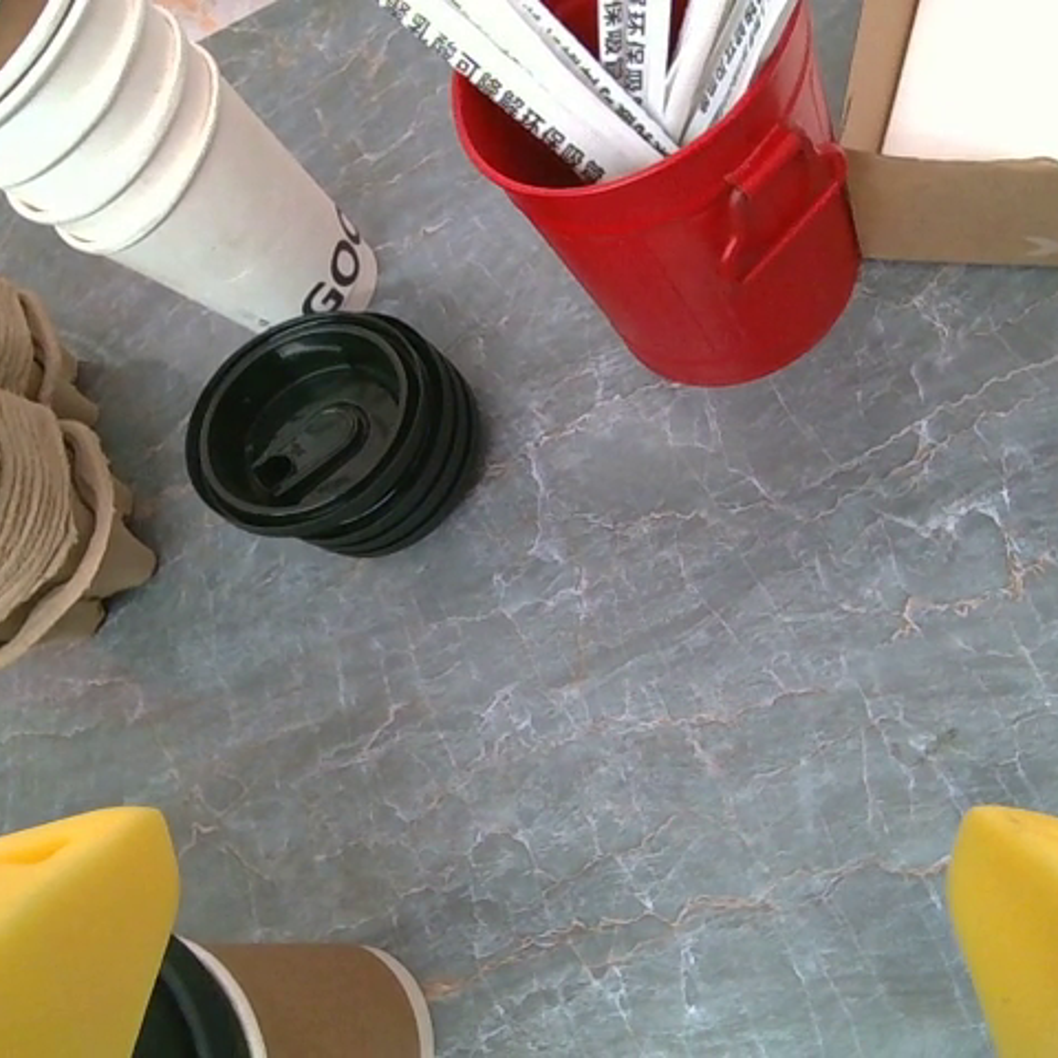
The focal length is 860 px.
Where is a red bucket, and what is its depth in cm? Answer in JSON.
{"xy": [717, 258], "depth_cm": 23.2}
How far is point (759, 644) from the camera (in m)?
0.273
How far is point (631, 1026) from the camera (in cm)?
25.8
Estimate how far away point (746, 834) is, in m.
0.259
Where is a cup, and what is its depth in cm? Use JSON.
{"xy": [223, 221], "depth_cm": 31.6}
